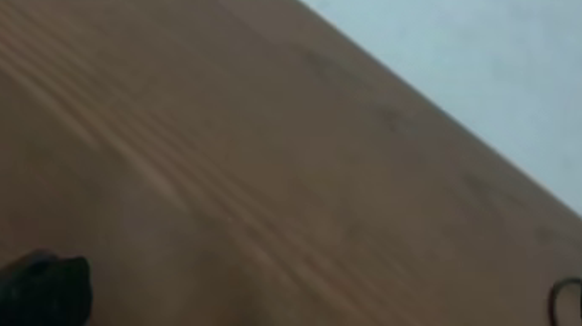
Straight-line range from the fingertips to the wooden side board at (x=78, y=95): 10.7 in.
